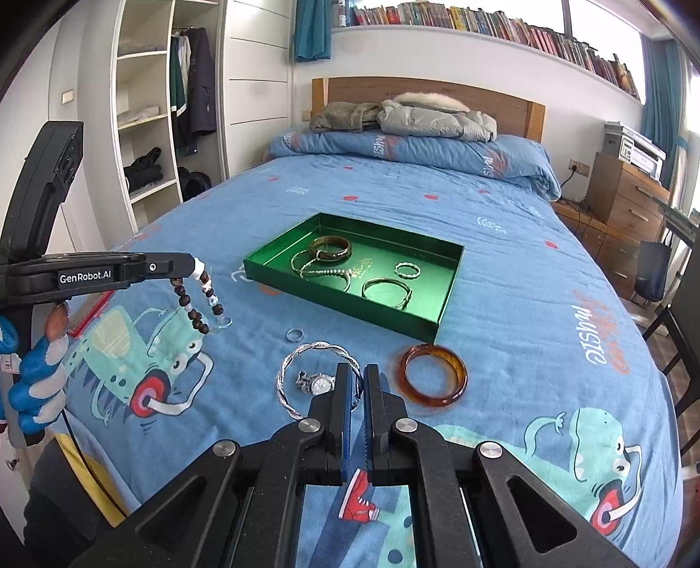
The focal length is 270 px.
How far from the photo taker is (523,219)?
726 mm

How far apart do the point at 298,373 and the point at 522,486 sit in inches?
10.14

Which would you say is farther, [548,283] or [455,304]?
[548,283]

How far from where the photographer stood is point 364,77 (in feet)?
4.741

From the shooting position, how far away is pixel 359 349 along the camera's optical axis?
0.301 m

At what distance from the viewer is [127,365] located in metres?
0.276

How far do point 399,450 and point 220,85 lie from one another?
175.2cm

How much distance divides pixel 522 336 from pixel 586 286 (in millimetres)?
297

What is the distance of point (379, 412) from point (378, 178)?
3.150ft

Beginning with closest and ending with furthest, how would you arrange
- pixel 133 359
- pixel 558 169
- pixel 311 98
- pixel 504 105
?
1. pixel 133 359
2. pixel 504 105
3. pixel 558 169
4. pixel 311 98

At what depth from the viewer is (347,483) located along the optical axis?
0.607ft

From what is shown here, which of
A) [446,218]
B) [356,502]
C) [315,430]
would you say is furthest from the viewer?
[446,218]

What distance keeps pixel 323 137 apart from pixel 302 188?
27.33 inches

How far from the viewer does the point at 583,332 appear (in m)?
0.314

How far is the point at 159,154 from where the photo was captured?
1094 millimetres

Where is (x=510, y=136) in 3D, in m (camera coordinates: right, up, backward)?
(0.890, 0.850, -1.191)

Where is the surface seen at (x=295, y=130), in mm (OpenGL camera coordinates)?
(-317, 884, -1381)

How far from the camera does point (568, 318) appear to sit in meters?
0.342

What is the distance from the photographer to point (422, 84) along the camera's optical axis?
1.349m

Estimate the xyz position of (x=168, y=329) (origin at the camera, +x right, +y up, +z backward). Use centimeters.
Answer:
(-26.1, -6.1, -32.8)

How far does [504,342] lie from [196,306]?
43.6 cm

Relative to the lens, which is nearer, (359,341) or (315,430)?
(315,430)

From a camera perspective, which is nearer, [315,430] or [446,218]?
[315,430]
